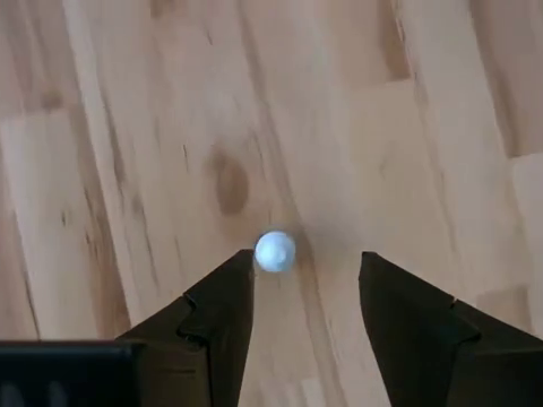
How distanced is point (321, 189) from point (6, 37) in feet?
0.59

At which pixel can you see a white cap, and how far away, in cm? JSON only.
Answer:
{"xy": [276, 251], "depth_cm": 14.7}

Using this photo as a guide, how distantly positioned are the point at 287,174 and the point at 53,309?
5.40 inches

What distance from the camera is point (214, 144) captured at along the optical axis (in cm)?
19.3

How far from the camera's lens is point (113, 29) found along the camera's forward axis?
0.19 meters

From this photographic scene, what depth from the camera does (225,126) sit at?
0.19m

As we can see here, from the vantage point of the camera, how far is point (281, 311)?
191 millimetres

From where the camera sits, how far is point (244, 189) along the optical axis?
19.3 cm

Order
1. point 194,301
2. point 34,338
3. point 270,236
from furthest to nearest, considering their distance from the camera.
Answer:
point 34,338 → point 270,236 → point 194,301

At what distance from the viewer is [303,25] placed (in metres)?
0.20

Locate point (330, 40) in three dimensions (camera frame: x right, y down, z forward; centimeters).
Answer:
(3.3, -8.9, 20.0)

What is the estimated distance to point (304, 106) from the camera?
197mm

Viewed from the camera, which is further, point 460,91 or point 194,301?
point 460,91

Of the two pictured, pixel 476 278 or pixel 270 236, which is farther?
pixel 476 278

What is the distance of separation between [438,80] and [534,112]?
0.196 feet

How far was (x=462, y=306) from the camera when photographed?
69mm

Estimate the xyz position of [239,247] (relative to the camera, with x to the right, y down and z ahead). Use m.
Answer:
(-0.017, 0.023, 0.192)

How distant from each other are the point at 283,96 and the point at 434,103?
8.5 centimetres
